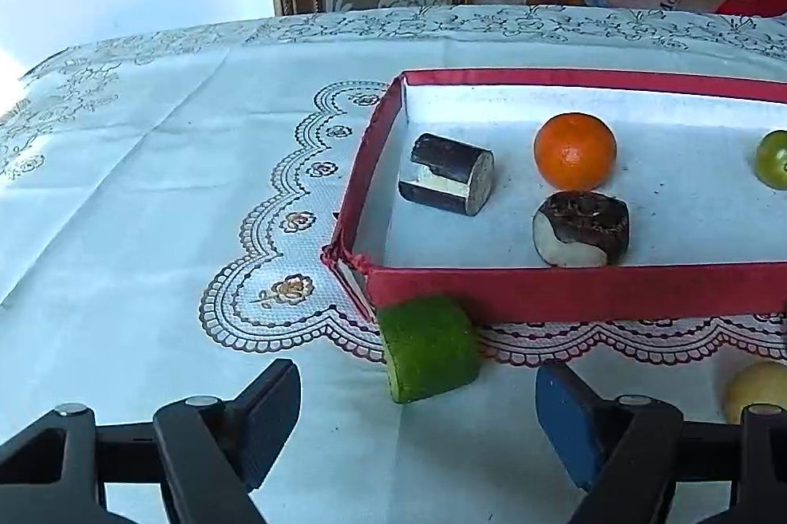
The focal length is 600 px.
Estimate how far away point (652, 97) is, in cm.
35.7
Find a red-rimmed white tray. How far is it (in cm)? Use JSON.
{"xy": [720, 242], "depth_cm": 26.1}
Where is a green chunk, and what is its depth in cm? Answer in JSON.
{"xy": [427, 336], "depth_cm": 18.7}
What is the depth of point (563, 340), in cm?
21.7
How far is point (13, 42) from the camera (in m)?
0.676
